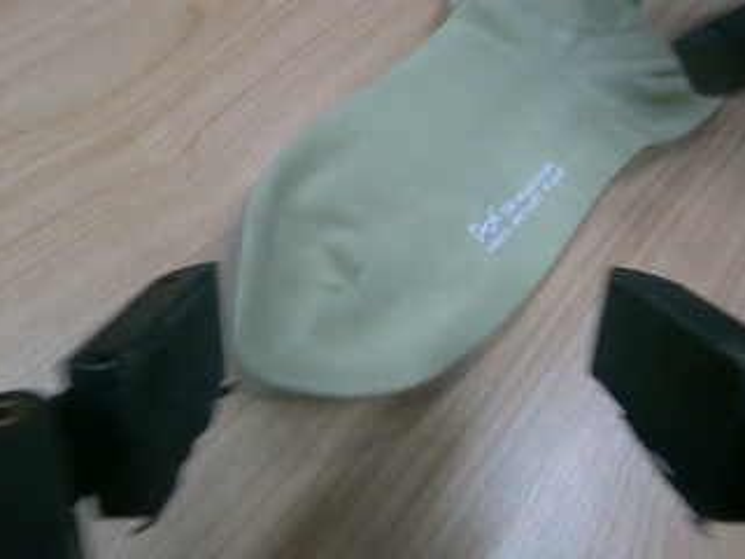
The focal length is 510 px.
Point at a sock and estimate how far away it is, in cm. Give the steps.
Location: (429, 222)
Endpoints: (353, 95), (526, 294)
Size in pixels = √((526 − 353)² + (294 − 95)²) = 264 px
Physical size ≈ 8.4 cm
Distance = focal length × physical size / size in pixels = 510 × 8.4 / 264 = 16.2 cm
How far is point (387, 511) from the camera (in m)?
0.12
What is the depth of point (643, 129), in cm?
18.0
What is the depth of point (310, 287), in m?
0.14
